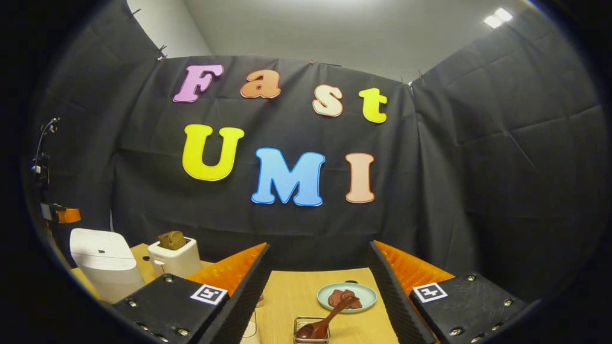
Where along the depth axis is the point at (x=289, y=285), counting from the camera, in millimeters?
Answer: Around 636 mm.
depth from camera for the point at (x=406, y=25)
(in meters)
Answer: I'd estimate 1.443 m.
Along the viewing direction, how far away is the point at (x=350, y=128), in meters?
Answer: Approximately 1.122 m.
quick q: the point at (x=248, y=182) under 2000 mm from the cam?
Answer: yes
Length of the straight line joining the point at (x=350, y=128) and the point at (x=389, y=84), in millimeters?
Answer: Best guess: 635 mm.
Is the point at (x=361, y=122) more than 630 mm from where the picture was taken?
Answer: yes
